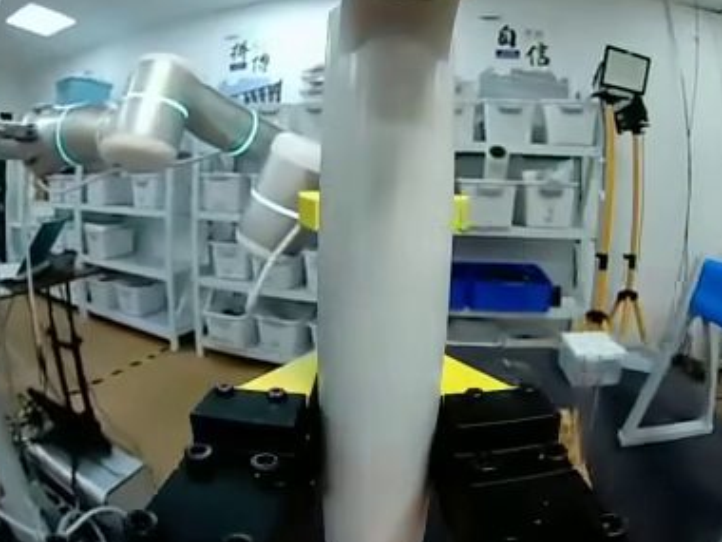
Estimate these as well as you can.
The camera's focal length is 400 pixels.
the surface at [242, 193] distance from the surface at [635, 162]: 2.3 meters
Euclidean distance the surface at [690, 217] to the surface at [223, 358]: 3.3 meters
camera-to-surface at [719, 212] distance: 1.9 meters
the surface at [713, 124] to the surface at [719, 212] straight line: 0.6 meters
